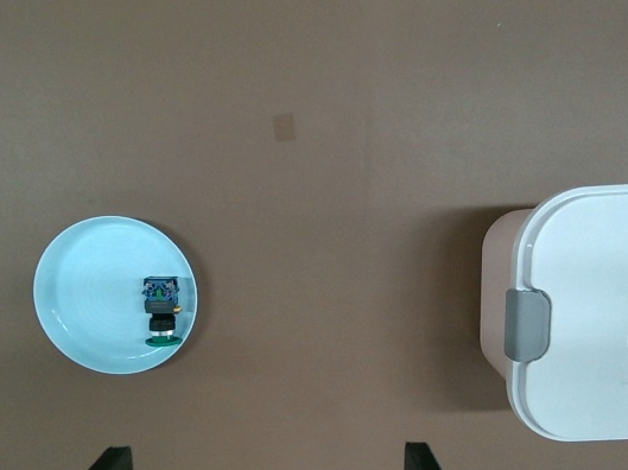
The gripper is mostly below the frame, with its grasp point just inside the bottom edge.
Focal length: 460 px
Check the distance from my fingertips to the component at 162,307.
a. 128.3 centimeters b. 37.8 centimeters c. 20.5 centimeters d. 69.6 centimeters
b
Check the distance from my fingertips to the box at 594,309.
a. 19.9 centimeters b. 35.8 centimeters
b
